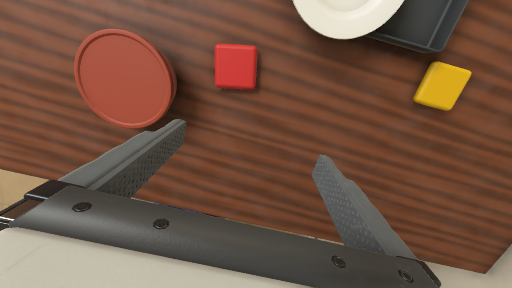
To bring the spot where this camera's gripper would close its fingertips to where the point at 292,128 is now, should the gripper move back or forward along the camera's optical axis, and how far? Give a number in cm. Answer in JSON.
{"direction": "forward", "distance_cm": 14.1}

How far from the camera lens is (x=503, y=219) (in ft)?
1.327

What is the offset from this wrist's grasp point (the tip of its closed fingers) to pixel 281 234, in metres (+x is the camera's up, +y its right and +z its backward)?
(-0.027, 0.013, 0.132)

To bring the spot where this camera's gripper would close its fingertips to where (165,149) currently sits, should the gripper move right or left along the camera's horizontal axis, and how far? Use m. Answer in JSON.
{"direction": "left", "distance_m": 0.063}

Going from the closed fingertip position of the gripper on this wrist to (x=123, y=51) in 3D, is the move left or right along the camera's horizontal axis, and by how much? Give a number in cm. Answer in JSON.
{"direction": "left", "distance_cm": 16.0}

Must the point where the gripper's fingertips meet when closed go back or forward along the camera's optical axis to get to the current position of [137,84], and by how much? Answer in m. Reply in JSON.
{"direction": "forward", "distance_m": 0.073}

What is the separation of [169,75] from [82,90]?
119 mm

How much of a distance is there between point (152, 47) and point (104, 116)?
11.8cm

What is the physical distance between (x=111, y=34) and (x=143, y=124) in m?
0.113

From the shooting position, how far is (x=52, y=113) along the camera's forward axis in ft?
1.138

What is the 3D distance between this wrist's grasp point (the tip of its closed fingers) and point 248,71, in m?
0.146

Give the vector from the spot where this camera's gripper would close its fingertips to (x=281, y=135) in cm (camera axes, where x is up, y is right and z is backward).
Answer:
(1.9, 4.6, -14.5)

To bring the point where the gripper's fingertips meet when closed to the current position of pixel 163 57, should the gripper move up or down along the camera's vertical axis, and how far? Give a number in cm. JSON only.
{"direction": "up", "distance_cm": 11.5}

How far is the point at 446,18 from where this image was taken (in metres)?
0.282

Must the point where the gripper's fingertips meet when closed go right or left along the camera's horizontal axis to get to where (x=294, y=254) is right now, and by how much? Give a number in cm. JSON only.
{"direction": "right", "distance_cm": 1.7}

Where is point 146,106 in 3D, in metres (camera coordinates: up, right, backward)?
(0.051, -0.148, -0.292)

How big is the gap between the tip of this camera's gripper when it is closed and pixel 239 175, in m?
0.182

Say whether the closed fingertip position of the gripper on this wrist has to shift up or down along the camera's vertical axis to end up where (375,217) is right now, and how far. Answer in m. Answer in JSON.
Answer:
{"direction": "down", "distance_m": 0.037}

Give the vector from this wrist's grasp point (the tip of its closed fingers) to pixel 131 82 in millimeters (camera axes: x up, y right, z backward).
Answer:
(85, -157, -72)

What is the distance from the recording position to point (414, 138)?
351mm
